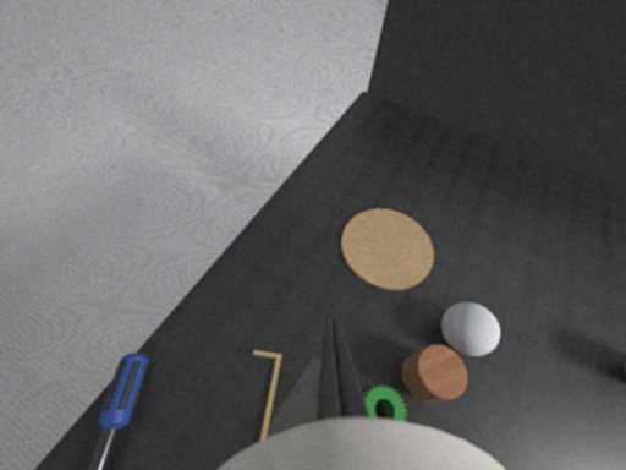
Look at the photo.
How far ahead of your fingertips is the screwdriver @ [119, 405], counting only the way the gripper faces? 0.014 meters
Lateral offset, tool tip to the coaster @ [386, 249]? Right 0.061 meters
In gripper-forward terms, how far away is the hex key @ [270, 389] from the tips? 0.035 meters
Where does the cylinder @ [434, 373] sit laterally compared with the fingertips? Right 0.072 meters
